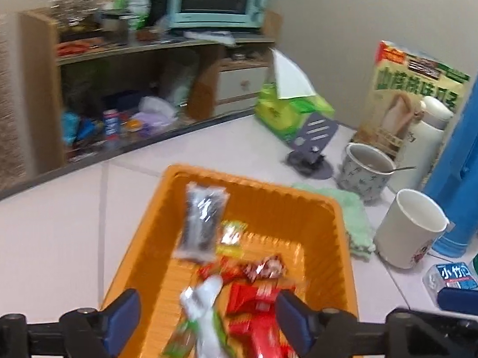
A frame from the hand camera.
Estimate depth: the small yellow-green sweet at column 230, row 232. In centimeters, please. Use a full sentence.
The small yellow-green sweet at column 230, row 232 appears at a camera distance of 39.5cm.

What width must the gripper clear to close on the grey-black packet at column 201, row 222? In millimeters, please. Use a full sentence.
The grey-black packet at column 201, row 222 has a width of 41mm.

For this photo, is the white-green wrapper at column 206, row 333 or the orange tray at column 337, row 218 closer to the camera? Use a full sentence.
For the white-green wrapper at column 206, row 333 versus the orange tray at column 337, row 218, closer to the camera is the white-green wrapper.

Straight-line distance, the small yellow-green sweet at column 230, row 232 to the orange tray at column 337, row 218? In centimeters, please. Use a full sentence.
The small yellow-green sweet at column 230, row 232 and the orange tray at column 337, row 218 sit about 12.7cm from each other.

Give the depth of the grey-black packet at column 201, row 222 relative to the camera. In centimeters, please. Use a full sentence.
Seen from the camera, the grey-black packet at column 201, row 222 lies at a depth of 37.0cm.

